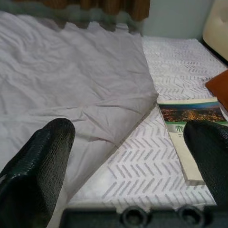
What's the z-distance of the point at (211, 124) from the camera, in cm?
8.5
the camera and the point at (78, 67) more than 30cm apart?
Yes.
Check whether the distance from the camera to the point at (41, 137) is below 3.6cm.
No.
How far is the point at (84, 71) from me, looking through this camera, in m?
0.682
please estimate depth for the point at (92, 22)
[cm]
102.7
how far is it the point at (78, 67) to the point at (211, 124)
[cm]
65.8
